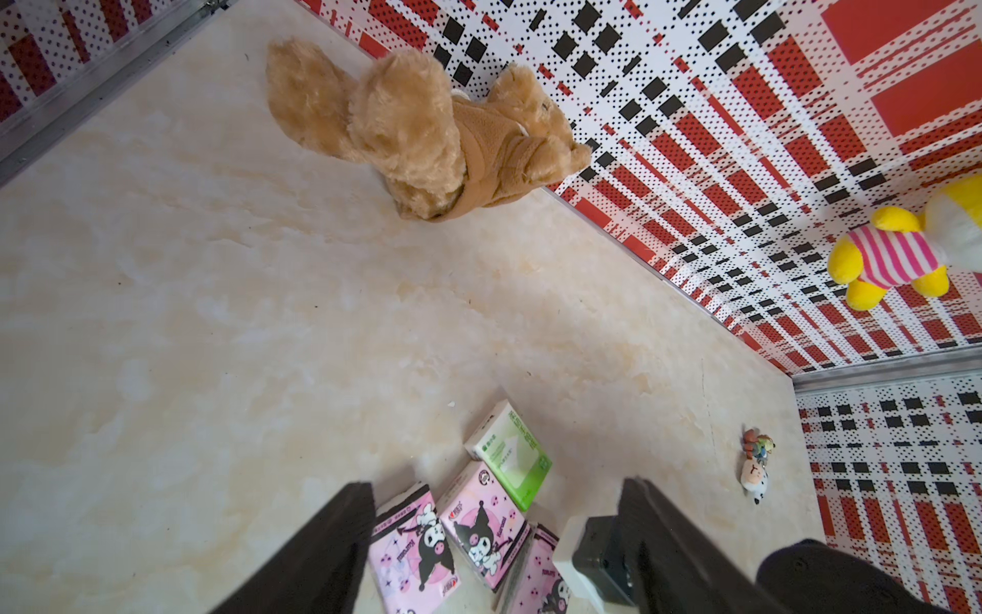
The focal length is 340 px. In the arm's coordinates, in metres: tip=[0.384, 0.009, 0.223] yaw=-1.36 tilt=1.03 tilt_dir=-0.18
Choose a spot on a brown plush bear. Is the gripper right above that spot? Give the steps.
Brown plush bear: pixel (458, 154)
Where the gripper would land: (340, 486)
Gap right in the picture ~ 0.026 m
Gap up in the picture ~ 0.223 m
Picture right, in the arm's axes = (cos(yaw), sin(yaw)) = (cos(-1.36), sin(-1.36)) = (0.209, -0.978)
Picture up, in the arm's axes = (-sin(yaw), cos(yaw)) = (0.978, 0.209)
Move = gap right * picture right + gap up * picture up = 0.026 * (0.209, -0.978) + 0.223 * (0.978, 0.209) = (0.224, 0.021) m
Target = tip + move = (0.384, 0.009) + (0.224, 0.021) = (0.608, 0.030) m
Distance to move = sqrt(0.224**2 + 0.021**2) = 0.225 m
Lined up (within 0.02 m)? 0.225 >= 0.02, so no
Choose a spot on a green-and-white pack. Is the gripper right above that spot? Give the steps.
Green-and-white pack: pixel (503, 444)
Where the gripper would land: (340, 486)
Gap right in the picture ~ 0.126 m
Gap up in the picture ~ 0.031 m
Picture right, in the arm's axes = (cos(yaw), sin(yaw)) = (cos(-1.36), sin(-1.36)) = (0.209, -0.978)
Picture up, in the arm's axes = (-sin(yaw), cos(yaw)) = (0.978, 0.209)
Move = gap right * picture right + gap up * picture up = 0.126 * (0.209, -0.978) + 0.031 * (0.978, 0.209) = (0.057, -0.117) m
Target = tip + move = (0.384, 0.009) + (0.057, -0.117) = (0.441, -0.108) m
Distance to move = sqrt(0.057**2 + (-0.117)**2) = 0.130 m
Lined up (within 0.02 m)? 0.130 >= 0.02, so no
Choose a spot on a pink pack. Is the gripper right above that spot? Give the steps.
Pink pack: pixel (486, 525)
Where the gripper would land: (340, 486)
Gap right in the picture ~ 0.112 m
Gap up in the picture ~ -0.027 m
Picture right, in the arm's axes = (cos(yaw), sin(yaw)) = (cos(-1.36), sin(-1.36)) = (0.209, -0.978)
Picture up, in the arm's axes = (-sin(yaw), cos(yaw)) = (0.978, 0.209)
Move = gap right * picture right + gap up * picture up = 0.112 * (0.209, -0.978) + (-0.027) * (0.978, 0.209) = (-0.003, -0.115) m
Target = tip + move = (0.384, 0.009) + (-0.003, -0.115) = (0.381, -0.106) m
Distance to move = sqrt((-0.003)**2 + (-0.115)**2) = 0.115 m
Lined up (within 0.02 m)? 0.115 >= 0.02, so no
